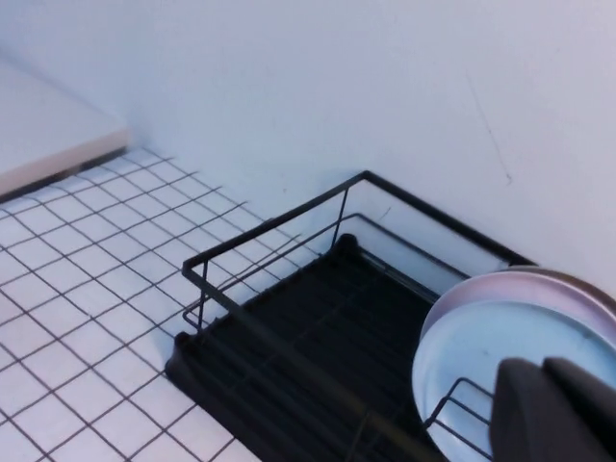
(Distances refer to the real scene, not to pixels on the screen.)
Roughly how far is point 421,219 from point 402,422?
0.766 feet

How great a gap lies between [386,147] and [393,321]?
0.617ft

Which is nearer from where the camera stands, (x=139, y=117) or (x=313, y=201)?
(x=313, y=201)

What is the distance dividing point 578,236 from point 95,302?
46.6cm

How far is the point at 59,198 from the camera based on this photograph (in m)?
0.70

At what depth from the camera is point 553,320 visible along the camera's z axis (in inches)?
17.30

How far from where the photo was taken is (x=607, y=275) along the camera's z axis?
0.55 meters

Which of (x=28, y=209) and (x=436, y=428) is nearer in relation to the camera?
(x=436, y=428)

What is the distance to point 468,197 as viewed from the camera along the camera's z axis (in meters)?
0.60

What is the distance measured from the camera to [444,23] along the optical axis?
0.54m

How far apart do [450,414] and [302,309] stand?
18.6 centimetres

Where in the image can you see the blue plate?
[500,357]

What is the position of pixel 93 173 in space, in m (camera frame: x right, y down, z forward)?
(-0.266, -0.083, 0.755)

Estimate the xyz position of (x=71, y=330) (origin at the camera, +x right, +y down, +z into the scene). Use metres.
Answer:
(-0.208, 0.085, 0.533)

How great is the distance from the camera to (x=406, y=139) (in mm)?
613

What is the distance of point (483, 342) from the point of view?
1.552 ft

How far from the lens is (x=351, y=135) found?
2.137 ft
